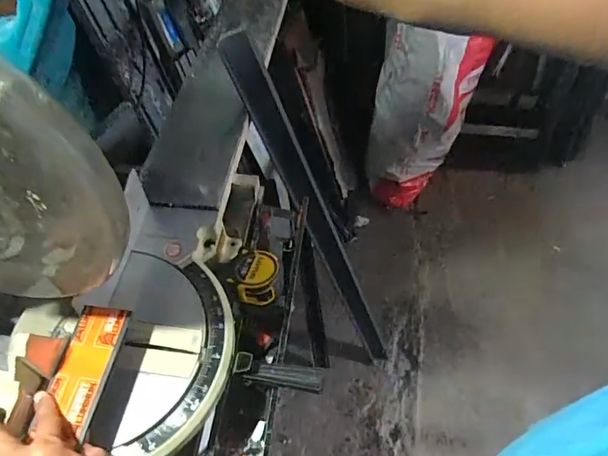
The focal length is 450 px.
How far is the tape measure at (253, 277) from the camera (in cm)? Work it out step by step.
Endpoints: (256, 249), (256, 306)
True size ≈ 8.1 cm
Size in pixels = 306 - 249 = 57 px
Depth = focal length * true size / size in pixels = 450 * 8.1 / 57 = 63.9 cm
